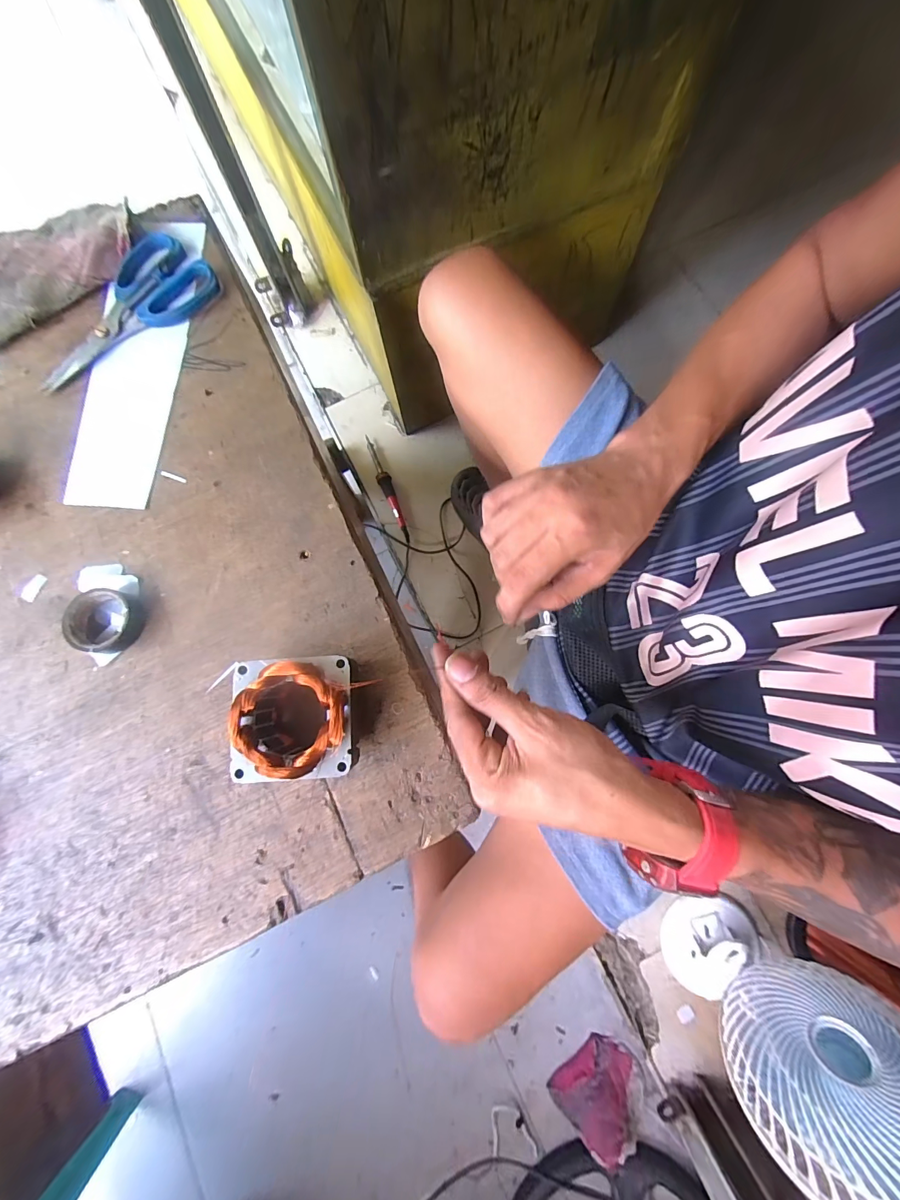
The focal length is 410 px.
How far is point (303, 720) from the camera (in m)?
0.245
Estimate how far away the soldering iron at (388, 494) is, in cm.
83.9
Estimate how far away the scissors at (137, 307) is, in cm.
36.1
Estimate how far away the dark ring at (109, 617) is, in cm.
30.2
